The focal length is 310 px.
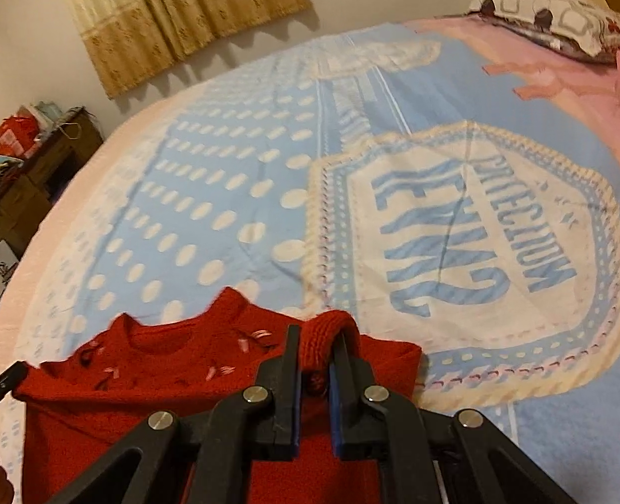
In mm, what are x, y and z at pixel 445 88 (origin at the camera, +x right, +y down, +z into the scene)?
(213, -259, 402)

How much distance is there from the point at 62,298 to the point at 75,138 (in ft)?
6.694

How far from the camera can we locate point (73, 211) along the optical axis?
0.611m

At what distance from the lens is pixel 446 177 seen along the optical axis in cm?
27.9

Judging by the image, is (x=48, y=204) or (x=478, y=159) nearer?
(x=478, y=159)

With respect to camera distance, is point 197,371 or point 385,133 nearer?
point 197,371

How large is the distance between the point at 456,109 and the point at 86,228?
2.273 ft

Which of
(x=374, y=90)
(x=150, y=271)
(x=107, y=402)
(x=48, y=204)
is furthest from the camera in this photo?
(x=48, y=204)

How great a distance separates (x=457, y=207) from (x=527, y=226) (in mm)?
68

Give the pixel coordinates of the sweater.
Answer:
[157, 390]

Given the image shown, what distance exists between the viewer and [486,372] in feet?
0.525

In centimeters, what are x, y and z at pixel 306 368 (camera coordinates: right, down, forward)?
(-0.1, 3.6, 9.1)

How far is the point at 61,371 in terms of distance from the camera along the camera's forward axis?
0.264m

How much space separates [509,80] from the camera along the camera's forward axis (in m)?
0.378

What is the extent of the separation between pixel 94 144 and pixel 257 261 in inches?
94.77

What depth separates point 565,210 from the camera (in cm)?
20.7

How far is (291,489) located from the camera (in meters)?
0.135

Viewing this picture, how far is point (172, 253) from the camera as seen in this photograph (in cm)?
34.4
